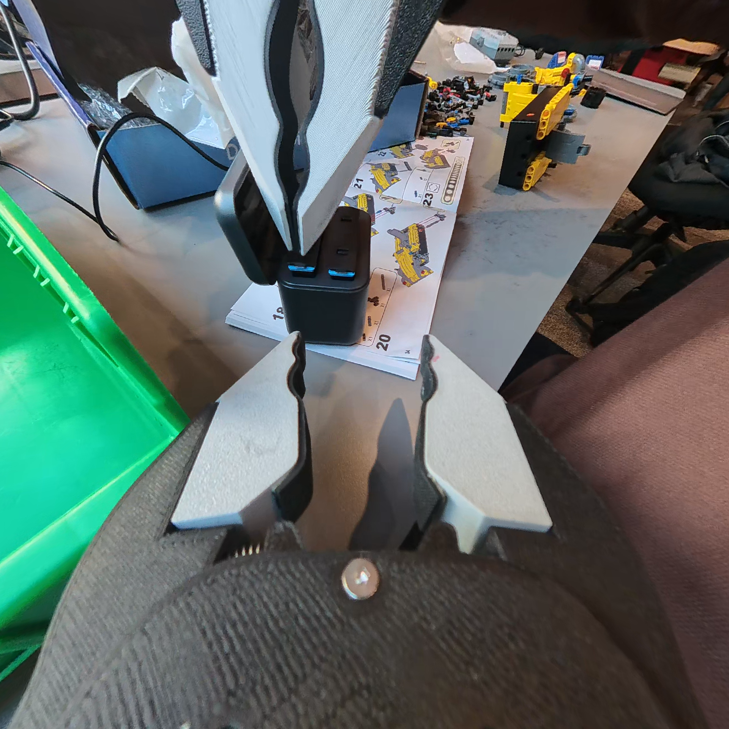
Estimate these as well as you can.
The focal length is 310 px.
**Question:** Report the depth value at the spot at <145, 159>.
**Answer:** It's roughly 9.0 inches from the lens.

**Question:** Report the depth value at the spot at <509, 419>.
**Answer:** It's roughly 3.4 inches from the lens.

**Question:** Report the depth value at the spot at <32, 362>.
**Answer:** It's roughly 6.7 inches from the lens.

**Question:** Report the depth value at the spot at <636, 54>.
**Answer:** It's roughly 25.3 inches from the lens.

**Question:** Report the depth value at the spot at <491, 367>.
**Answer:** It's roughly 7.7 inches from the lens.

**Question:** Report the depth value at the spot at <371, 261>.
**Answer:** It's roughly 9.4 inches from the lens.

